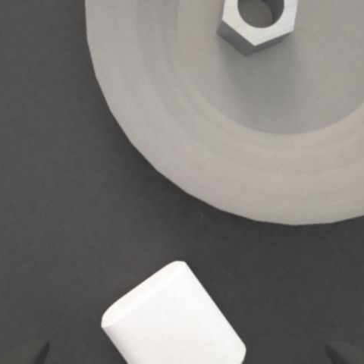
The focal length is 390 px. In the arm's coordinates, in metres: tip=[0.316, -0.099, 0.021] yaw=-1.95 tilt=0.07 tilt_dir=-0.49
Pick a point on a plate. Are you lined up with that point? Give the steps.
Plate: at (257, 108)
Going straight down, the gripper lands at: (185, 338)
Error right in the picture ≈ 0.027 m
Error up in the picture ≈ 0.092 m
Picture right, in the arm's axes = (cos(yaw), sin(yaw)) = (cos(-1.95), sin(-1.95)) = (-0.370, -0.929)
Picture up, in the arm's axes = (-sin(yaw), cos(yaw)) = (0.929, -0.370)
Move = error right · picture right + error up · picture up = 0.027 · (-0.370, -0.929) + 0.092 · (0.929, -0.370) = (0.075, -0.059) m
New position = tip + move = (0.316, -0.099) + (0.075, -0.059) = (0.391, -0.158) m
Distance to move = √(0.075² + (-0.059)²) = 0.095 m
Lined up (within 0.02 m)? 0.095 ≥ 0.02, so no
